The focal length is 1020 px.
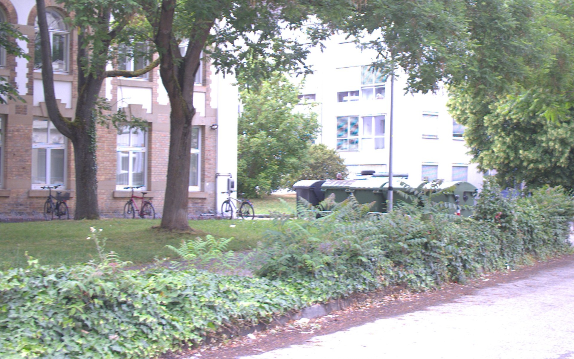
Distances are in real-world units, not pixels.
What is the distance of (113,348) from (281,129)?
4473 cm

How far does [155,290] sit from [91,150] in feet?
61.9

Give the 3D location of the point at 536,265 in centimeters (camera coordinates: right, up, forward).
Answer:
(440, -156, 1795)

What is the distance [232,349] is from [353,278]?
3.20 m

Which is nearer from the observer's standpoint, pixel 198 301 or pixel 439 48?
pixel 198 301

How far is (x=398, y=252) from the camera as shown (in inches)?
506

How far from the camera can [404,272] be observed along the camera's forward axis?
12631mm

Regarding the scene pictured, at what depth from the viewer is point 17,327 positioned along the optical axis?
6725 millimetres

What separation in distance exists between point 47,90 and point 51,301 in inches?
1020

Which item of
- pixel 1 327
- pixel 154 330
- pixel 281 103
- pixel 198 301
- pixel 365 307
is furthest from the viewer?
pixel 281 103

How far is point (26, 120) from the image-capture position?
31464 millimetres

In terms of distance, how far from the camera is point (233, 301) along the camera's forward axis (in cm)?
894

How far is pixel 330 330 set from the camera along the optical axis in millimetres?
9663

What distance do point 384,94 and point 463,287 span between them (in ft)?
163

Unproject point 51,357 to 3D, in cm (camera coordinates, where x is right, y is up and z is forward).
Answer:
(-149, -115, 654)

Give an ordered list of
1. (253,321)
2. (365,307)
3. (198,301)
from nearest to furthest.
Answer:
(198,301) < (253,321) < (365,307)

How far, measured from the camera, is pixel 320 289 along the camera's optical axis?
10632 millimetres

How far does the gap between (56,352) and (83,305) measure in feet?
1.54

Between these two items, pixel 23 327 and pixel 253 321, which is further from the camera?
pixel 253 321

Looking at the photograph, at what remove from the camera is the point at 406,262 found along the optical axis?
12.9 metres

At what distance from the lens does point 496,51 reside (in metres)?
16.4

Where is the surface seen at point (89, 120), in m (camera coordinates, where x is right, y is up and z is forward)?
(-5.08, 1.44, 26.64)

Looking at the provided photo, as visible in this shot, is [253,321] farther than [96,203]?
No
